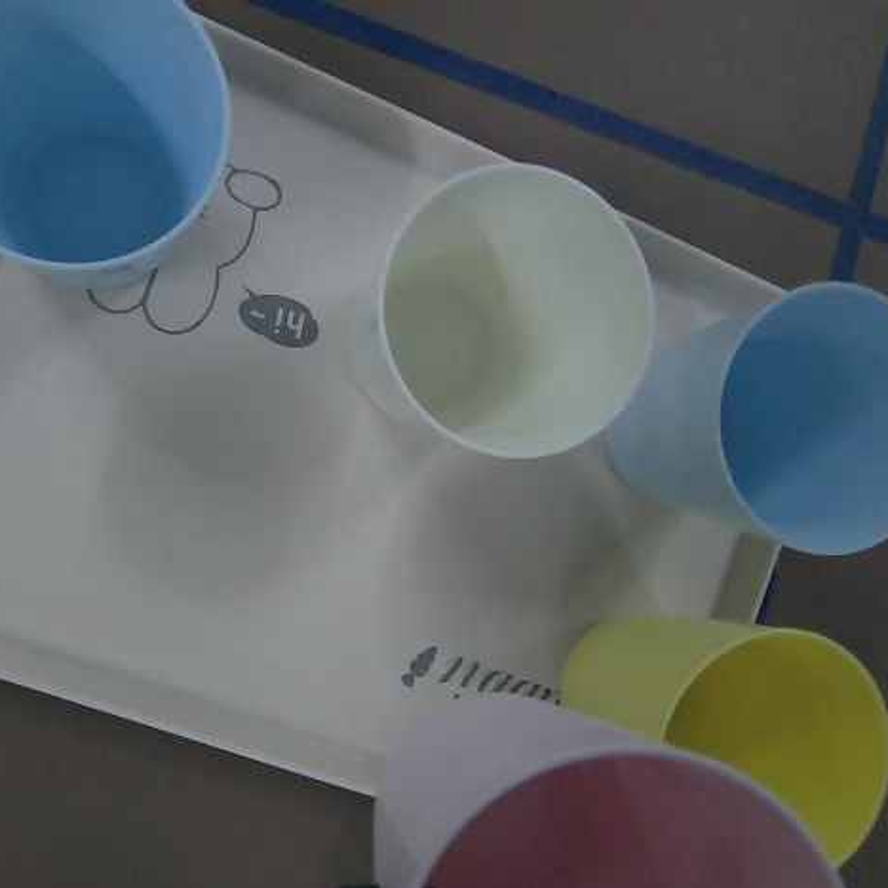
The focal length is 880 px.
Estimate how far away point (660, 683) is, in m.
0.256
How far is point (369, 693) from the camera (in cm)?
31.4
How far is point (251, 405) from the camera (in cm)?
30.3
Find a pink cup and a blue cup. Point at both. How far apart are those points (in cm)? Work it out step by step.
Pink cup: pixel (463, 797), depth ≈ 15.8 cm
Blue cup: pixel (778, 423), depth ≈ 30.6 cm
Difference across the image ≈ 15.1 cm
Depth difference = 30.6 - 15.8 = 14.8 cm
Distance = √(difference across the image² + depth difference²) = √(15.1² + 14.8²) = 21.1 cm
